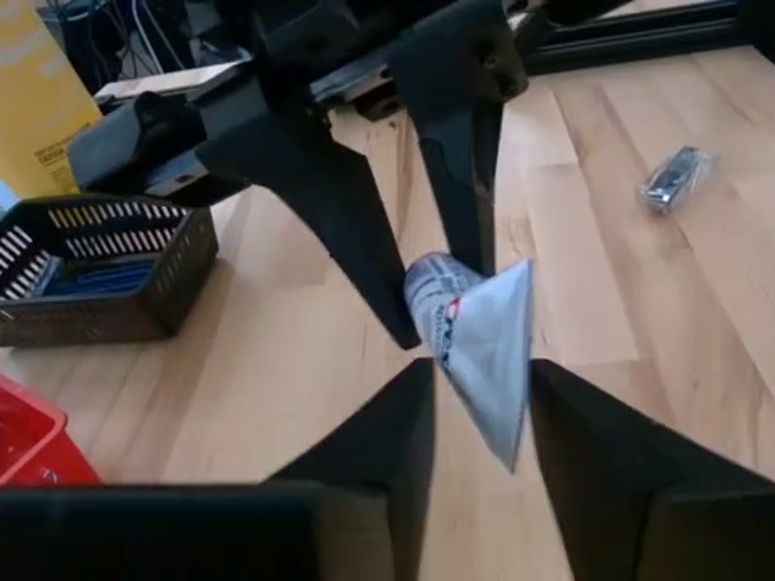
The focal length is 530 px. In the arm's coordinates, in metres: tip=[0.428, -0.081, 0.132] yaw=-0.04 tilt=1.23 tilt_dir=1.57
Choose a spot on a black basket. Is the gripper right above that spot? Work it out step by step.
Black basket: at (71, 226)
Spot straight below the gripper: (485, 386)
Error right in the picture ~ -0.292 m
Error up in the picture ~ 0.254 m
Picture right, in the arm's axes = (cos(yaw), sin(yaw)) = (cos(-0.04), sin(-0.04)) = (0.999, -0.040)
Picture up, in the arm's axes = (-sin(yaw), cos(yaw)) = (0.040, 0.999)
Move = error right * picture right + error up * picture up = -0.292 * (0.999, -0.040) + 0.254 * (0.040, 0.999) = (-0.282, 0.265) m
Target = tip + move = (0.428, -0.081) + (-0.282, 0.265) = (0.146, 0.184) m
Length of the move = sqrt((-0.282)**2 + 0.265**2) = 0.387 m
Lined up (within 0.02 m)? 0.387 >= 0.02, so no
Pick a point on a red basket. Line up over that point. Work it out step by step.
Red basket: at (36, 459)
Spot straight below the gripper: (485, 386)
Error right in the picture ~ -0.186 m
Error up in the picture ~ 0.048 m, after correcting for the viewing angle (in raw pixels, the point is below the landing spot)
Picture right, in the arm's axes = (cos(yaw), sin(yaw)) = (cos(-0.04), sin(-0.04)) = (0.999, -0.040)
Picture up, in the arm's axes = (-sin(yaw), cos(yaw)) = (0.040, 0.999)
Move = error right * picture right + error up * picture up = -0.186 * (0.999, -0.040) + 0.048 * (0.040, 0.999) = (-0.184, 0.055) m
Target = tip + move = (0.428, -0.081) + (-0.184, 0.055) = (0.244, -0.026) m
Length of the move = sqrt((-0.184)**2 + 0.055**2) = 0.192 m
Lined up already (within 0.02 m)? 0.192 >= 0.02, so no
